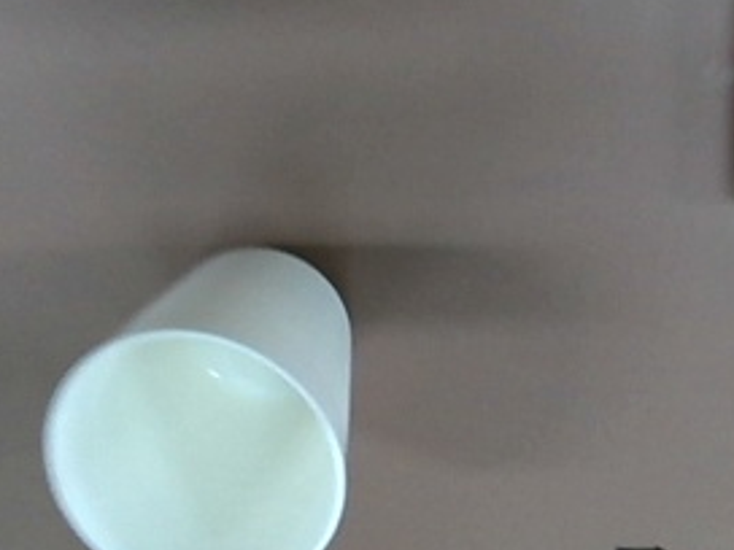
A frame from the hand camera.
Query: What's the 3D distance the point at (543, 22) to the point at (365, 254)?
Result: Roughly 8.8 cm
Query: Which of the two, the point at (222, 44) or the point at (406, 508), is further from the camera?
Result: The point at (406, 508)
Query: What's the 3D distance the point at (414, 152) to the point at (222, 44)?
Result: Roughly 6.4 cm
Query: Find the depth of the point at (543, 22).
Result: Roughly 28.7 cm
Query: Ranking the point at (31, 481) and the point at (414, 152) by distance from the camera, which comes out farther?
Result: The point at (31, 481)
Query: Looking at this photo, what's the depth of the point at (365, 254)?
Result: Roughly 32.2 cm
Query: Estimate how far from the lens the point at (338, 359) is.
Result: Roughly 29.2 cm
